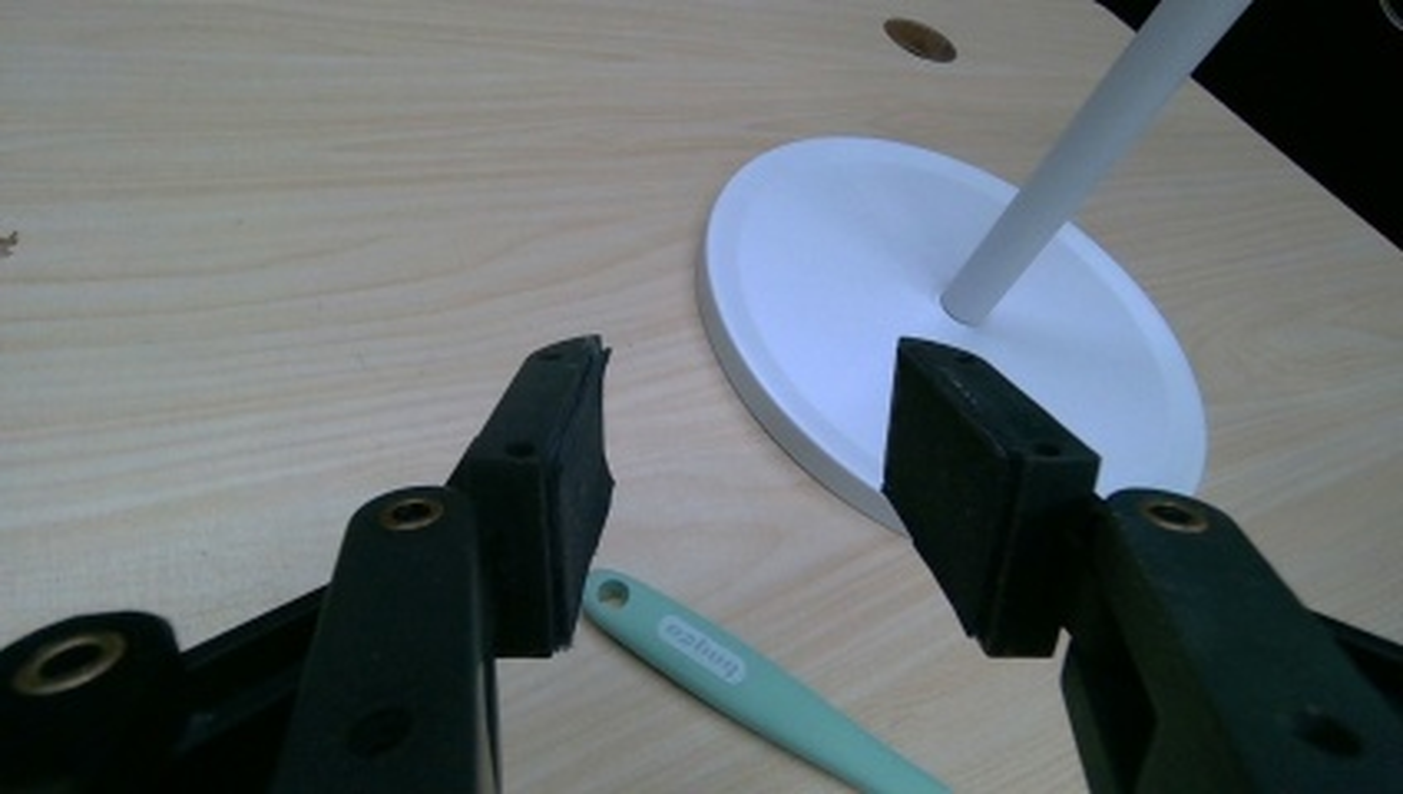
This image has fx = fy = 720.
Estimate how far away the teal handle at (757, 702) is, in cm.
17.5
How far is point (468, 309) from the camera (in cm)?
23.2
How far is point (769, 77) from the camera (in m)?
0.371
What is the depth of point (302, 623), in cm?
7.0
